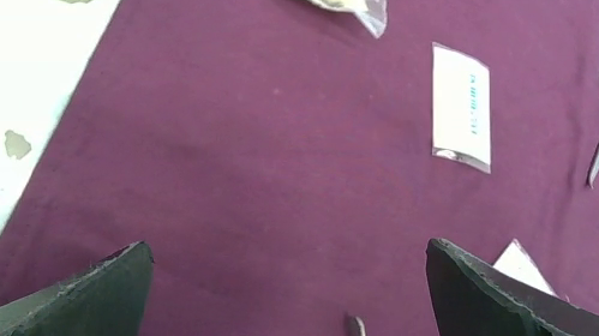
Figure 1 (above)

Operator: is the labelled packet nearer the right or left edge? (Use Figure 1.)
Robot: Right
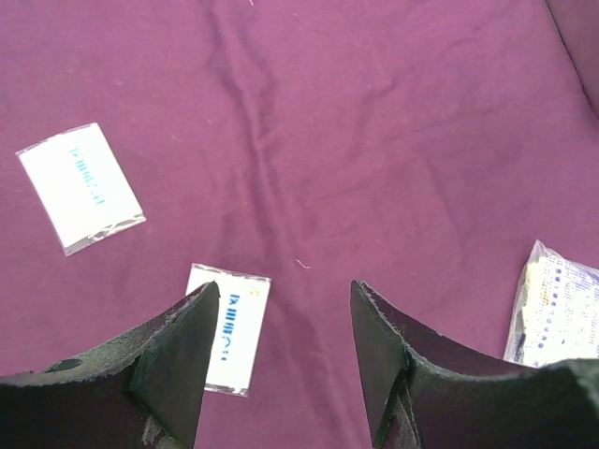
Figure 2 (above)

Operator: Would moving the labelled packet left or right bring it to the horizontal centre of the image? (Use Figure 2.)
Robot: Right
